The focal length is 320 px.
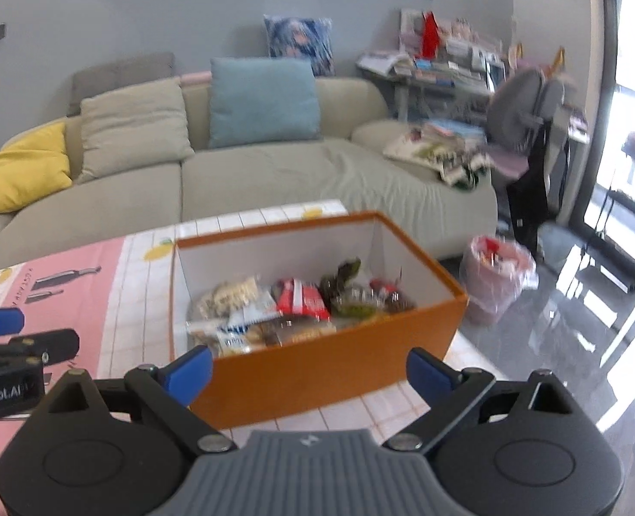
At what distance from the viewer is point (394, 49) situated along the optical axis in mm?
1510

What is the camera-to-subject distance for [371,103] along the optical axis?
144.6cm

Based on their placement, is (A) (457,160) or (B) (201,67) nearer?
(A) (457,160)

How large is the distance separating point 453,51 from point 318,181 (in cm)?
126.9

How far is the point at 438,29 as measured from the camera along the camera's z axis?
1.376 meters

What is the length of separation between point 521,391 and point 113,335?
19.20 inches

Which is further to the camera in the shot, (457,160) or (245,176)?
(457,160)

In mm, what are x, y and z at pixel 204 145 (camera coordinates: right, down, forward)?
(-445, -452, 1185)

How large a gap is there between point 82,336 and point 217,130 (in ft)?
3.223

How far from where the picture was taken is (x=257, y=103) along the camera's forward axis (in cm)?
115.8

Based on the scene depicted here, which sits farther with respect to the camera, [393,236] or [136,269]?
[136,269]

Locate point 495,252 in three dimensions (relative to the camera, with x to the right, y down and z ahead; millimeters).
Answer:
(621, -26, 1005)

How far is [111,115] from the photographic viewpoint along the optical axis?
97.0 cm

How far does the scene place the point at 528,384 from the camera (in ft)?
0.237

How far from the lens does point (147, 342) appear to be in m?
0.392

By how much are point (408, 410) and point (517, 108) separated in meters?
1.203

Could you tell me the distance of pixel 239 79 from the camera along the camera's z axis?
113.8cm

